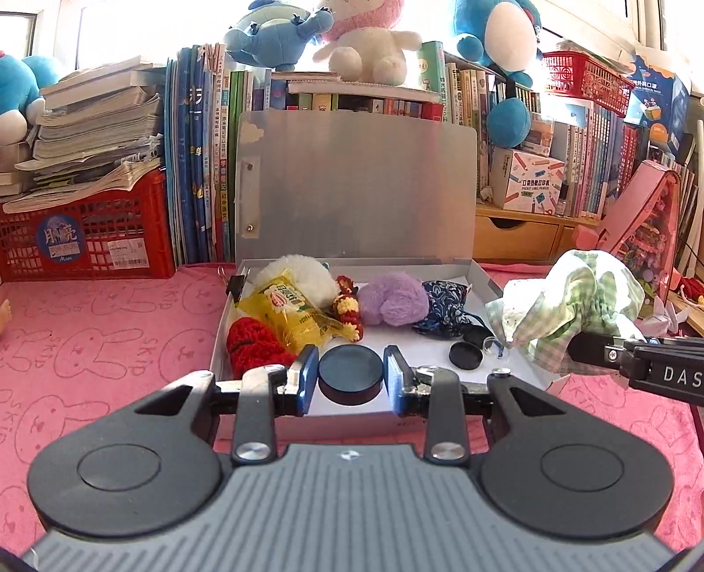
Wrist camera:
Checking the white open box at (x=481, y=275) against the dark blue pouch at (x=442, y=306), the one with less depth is the dark blue pouch.
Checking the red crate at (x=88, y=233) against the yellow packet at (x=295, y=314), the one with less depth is the yellow packet.
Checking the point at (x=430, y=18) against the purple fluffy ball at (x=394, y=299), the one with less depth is the purple fluffy ball at (x=394, y=299).
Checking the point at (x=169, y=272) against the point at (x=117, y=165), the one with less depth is the point at (x=117, y=165).
